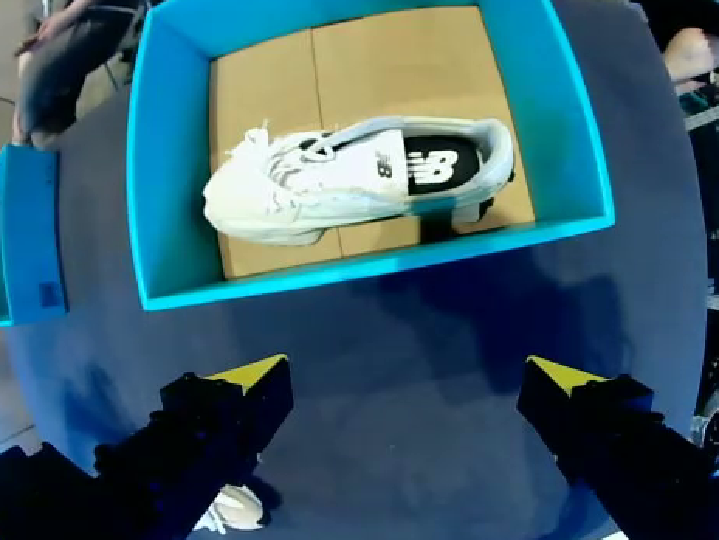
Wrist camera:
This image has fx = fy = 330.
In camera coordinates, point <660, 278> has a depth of 296 millimeters.
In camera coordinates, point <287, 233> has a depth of 289 millimeters.
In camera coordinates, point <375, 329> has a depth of 348 millimeters.
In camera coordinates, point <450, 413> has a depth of 349 millimeters.
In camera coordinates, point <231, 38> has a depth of 301 millimeters.
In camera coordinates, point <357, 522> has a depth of 386 millimeters.
